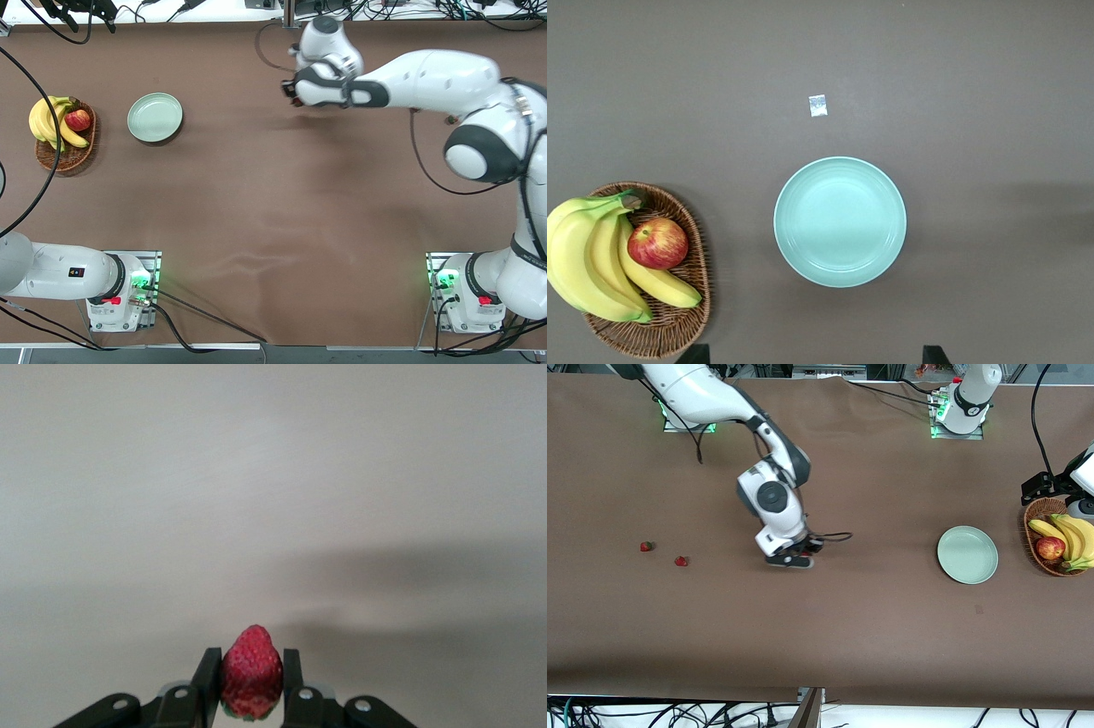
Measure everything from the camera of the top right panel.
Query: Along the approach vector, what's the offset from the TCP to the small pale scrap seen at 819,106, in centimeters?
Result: 39 cm
